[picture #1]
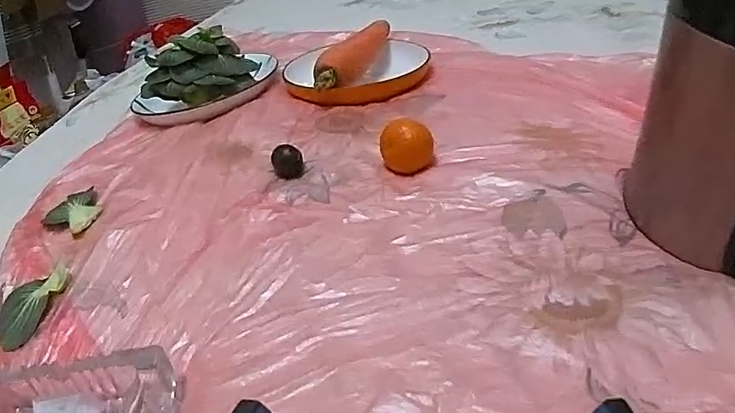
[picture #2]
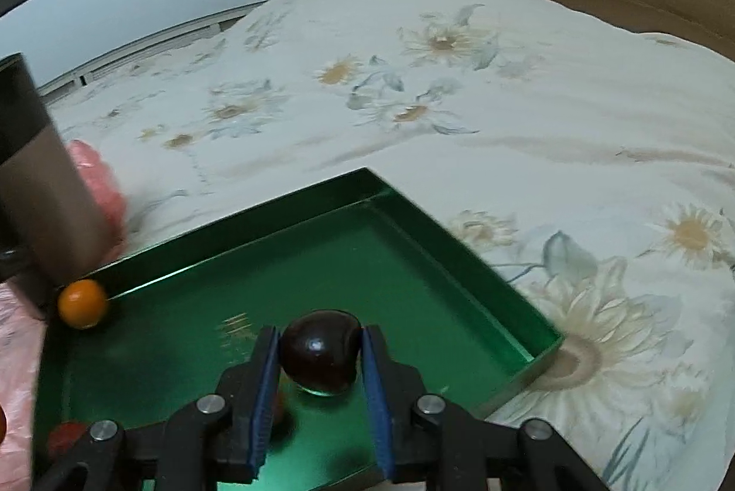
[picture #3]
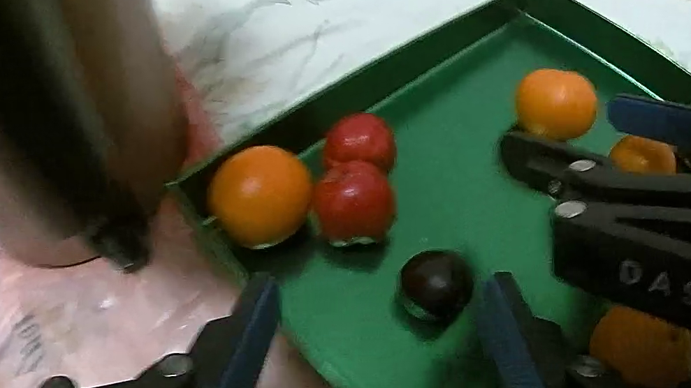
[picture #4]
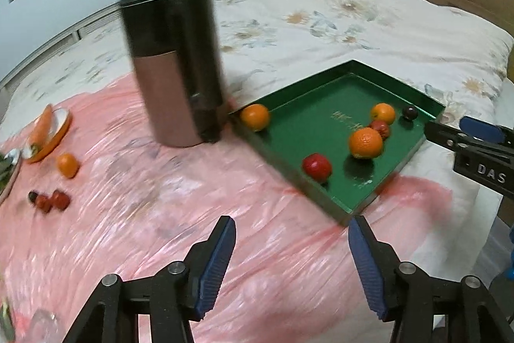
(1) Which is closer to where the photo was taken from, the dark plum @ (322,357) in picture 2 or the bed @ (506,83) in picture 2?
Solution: The nearer to the camera, of the dark plum @ (322,357) in picture 2 and the bed @ (506,83) in picture 2, is the dark plum.
